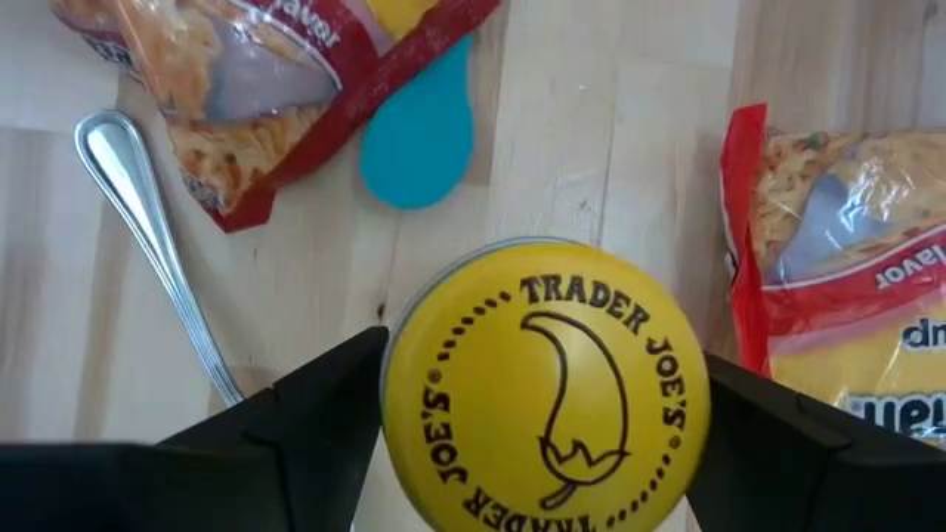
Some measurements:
[INFO] forward reach from the jaw tips to the blue spoon: 0.073 metres
[INFO] the ramen packet at x=268, y=73 left-right relation to gripper: left
[INFO] fingertip-to-blue spoon lateral offset: 0.029 metres left
[INFO] fingertip-to-yellow lid at x=547, y=389 distance: 0.041 metres
[INFO] gripper advance to level with the ramen packet at x=268, y=73: 0.044 metres
[INFO] the ramen packet at x=268, y=73 up/down offset (gripper frame): 0.059 metres up
